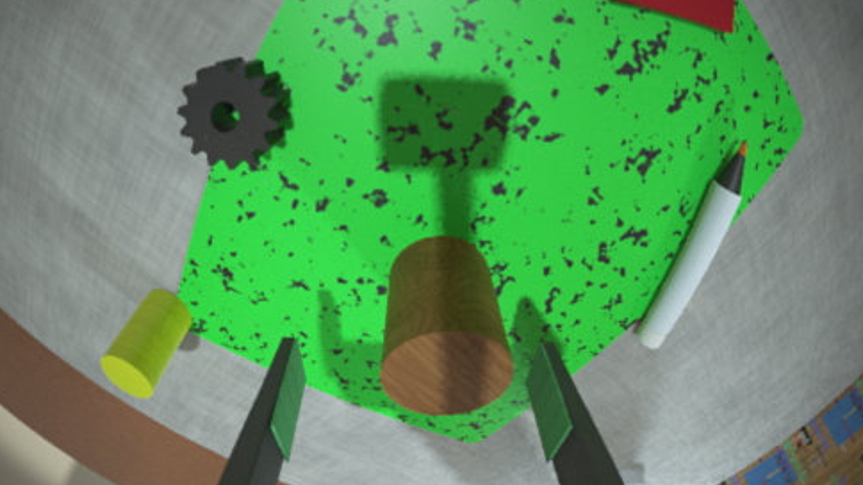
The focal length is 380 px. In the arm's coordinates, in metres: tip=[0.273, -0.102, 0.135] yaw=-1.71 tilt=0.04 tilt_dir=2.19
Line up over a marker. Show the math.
Marker: pixel (696, 252)
Going straight down, the gripper lands at: (419, 287)
Gap right in the image ≈ 0.134 m
Gap up in the image ≈ 0.040 m
Image right, in the arm's axes = (cos(yaw), sin(yaw)) = (cos(-1.71), sin(-1.71)) = (-0.139, -0.990)
Image up, in the arm's axes = (-sin(yaw), cos(yaw)) = (0.990, -0.139)
Move = gap right * image right + gap up * image up = 0.134 * (-0.139, -0.990) + 0.040 * (0.990, -0.139) = (0.021, -0.138) m
Target = tip + move = (0.273, -0.102) + (0.021, -0.138) = (0.294, -0.240) m
Distance to move = sqrt(0.021^2 + (-0.138)^2) = 0.140 m
Lined up before the move (within 0.02 m)? 0.140 >= 0.02, so no
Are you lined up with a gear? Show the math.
Gear: pixel (220, 118)
Going straight down, the gripper lands at: (419, 287)
Gap right in the image ≈ -0.078 m
Gap up in the image ≈ 0.083 m
Image right, in the arm's axes = (cos(yaw), sin(yaw)) = (cos(-1.71), sin(-1.71)) = (-0.139, -0.990)
Image up, in the arm's axes = (-sin(yaw), cos(yaw)) = (0.990, -0.139)
Move = gap right * image right + gap up * image up = -0.078 * (-0.139, -0.990) + 0.083 * (0.990, -0.139) = (0.093, 0.066) m
Target = tip + move = (0.273, -0.102) + (0.093, 0.066) = (0.366, -0.036) m
Distance to move = sqrt(0.093^2 + 0.066^2) = 0.114 m
Lined up (within 0.02 m)? 0.114 >= 0.02, so no
